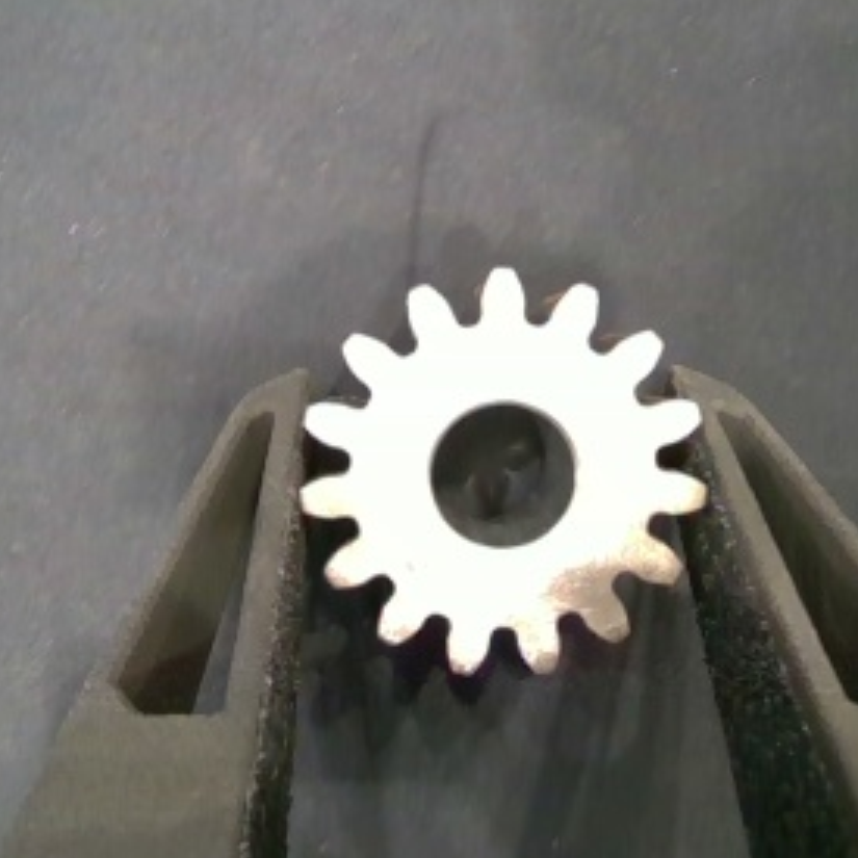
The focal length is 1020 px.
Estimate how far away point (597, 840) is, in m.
0.134
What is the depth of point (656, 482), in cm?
10.3
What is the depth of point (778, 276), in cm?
12.7
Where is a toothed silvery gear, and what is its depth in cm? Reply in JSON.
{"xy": [507, 360], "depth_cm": 10.4}
